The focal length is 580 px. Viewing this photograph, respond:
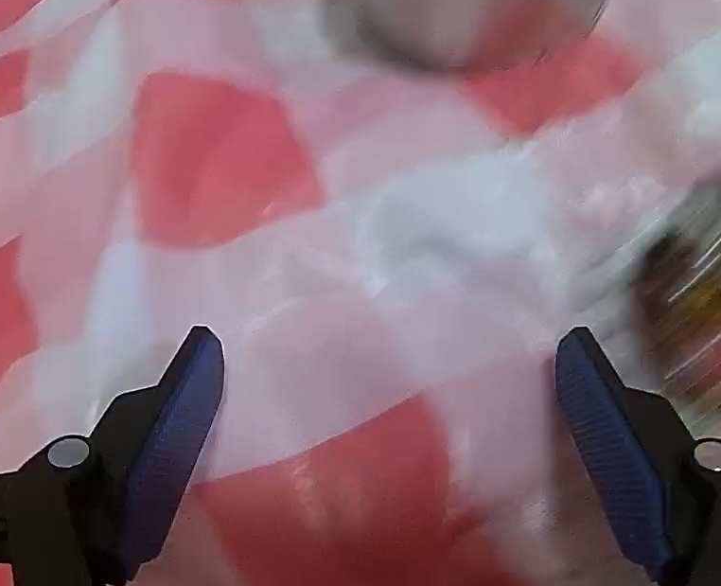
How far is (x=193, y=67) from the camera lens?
0.527ft

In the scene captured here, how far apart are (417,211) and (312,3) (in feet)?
0.38

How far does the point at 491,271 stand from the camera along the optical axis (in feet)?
0.45

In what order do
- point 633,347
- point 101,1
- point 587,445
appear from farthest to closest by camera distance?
point 101,1 → point 633,347 → point 587,445

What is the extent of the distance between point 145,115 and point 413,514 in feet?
0.40

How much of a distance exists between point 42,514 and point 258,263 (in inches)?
3.40

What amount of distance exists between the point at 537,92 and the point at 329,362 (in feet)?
0.34

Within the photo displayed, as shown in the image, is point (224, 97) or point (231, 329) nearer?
point (231, 329)

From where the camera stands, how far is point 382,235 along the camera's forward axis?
0.470 ft

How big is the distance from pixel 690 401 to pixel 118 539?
108mm

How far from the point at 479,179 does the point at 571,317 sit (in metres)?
0.04

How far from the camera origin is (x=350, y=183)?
152 millimetres

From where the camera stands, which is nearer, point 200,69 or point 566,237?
point 566,237

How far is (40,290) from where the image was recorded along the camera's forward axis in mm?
151

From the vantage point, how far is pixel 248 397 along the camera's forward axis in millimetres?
129

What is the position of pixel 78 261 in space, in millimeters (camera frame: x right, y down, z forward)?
(-78, -6, 148)

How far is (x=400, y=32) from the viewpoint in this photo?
175 mm

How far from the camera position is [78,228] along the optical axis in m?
0.15

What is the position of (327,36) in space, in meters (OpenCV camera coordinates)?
(-0.013, -0.093, 0.199)

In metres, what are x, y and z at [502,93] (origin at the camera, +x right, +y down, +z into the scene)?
(0.045, -0.061, 0.171)

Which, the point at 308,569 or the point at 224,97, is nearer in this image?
the point at 308,569

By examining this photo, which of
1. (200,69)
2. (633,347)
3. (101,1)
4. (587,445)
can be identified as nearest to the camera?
(587,445)

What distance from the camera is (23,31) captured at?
231 mm
